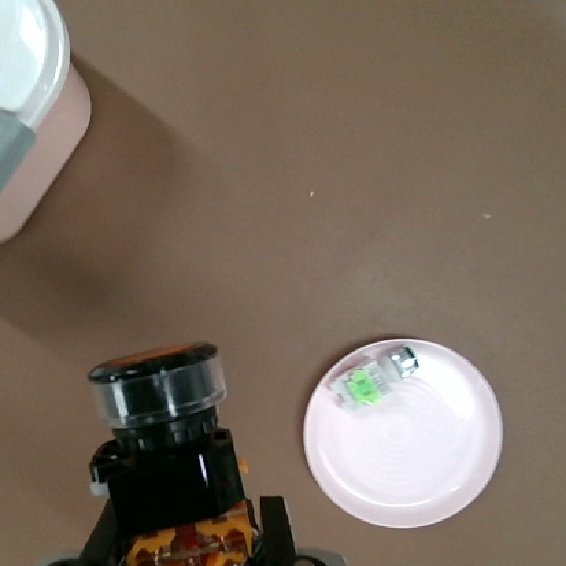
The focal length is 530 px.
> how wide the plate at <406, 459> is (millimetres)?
I'd say 186 mm.
